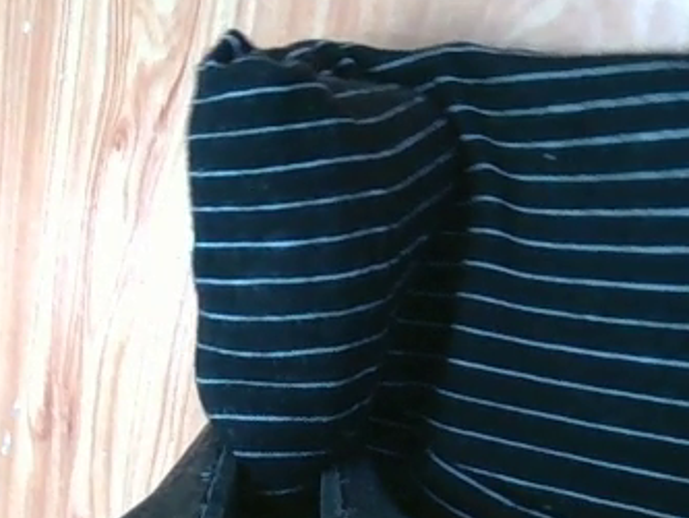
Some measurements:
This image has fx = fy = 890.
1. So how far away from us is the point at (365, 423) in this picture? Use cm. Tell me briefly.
I'd say 13.0 centimetres.
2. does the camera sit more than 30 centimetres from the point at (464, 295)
no
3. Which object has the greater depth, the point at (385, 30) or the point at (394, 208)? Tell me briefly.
Farther: the point at (385, 30)
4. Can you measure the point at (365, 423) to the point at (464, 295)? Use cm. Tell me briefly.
approx 2.7 centimetres
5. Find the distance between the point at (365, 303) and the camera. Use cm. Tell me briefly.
Approximately 12.4 centimetres.
